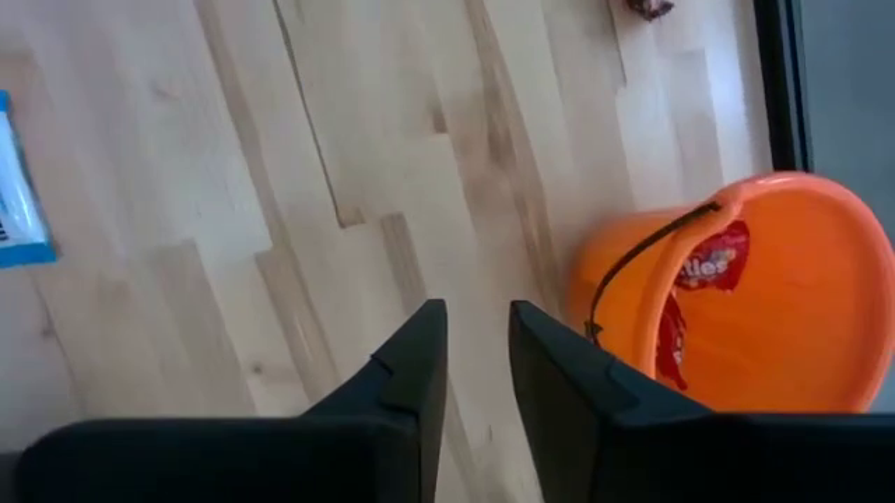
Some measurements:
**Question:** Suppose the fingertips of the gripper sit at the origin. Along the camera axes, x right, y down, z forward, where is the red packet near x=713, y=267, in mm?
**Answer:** (174, -5, 203)

